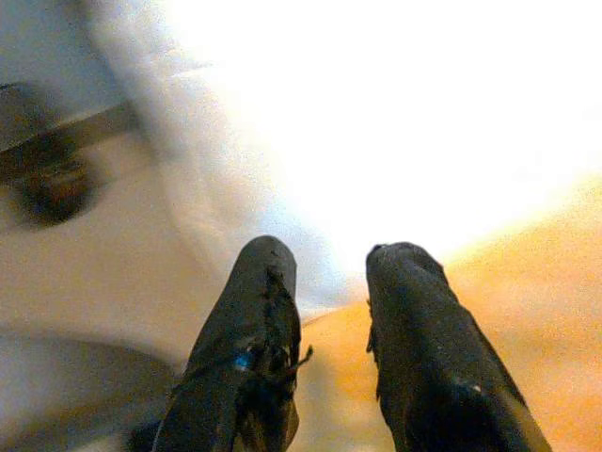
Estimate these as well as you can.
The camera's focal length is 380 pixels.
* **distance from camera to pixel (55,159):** 37.4 inches
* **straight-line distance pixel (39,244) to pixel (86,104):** 14.6 inches
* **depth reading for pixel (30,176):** 37.5 inches
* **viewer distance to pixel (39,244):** 37.3 inches
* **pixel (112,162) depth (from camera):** 38.4 inches
